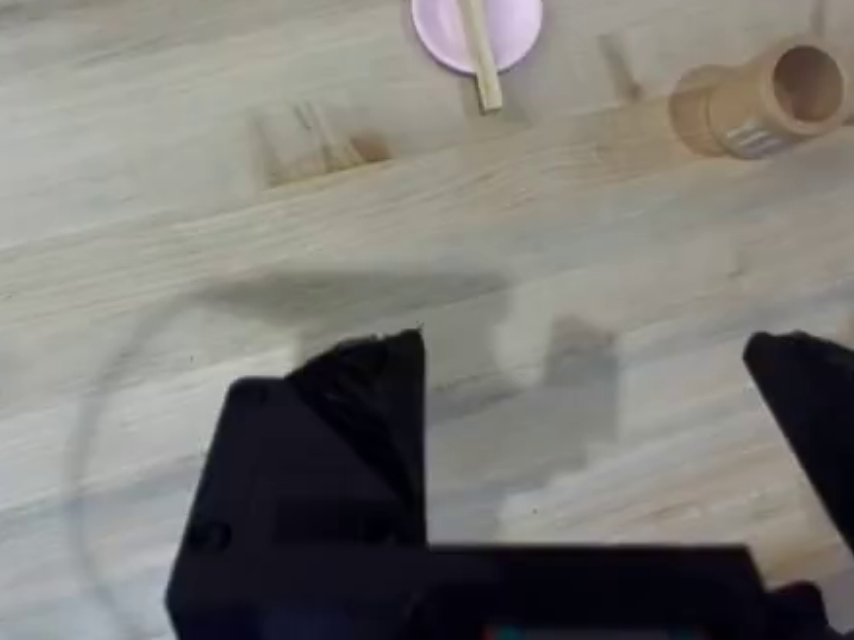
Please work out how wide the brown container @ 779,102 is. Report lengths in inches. About 2.1 inches across.
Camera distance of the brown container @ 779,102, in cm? 42.5 centimeters.
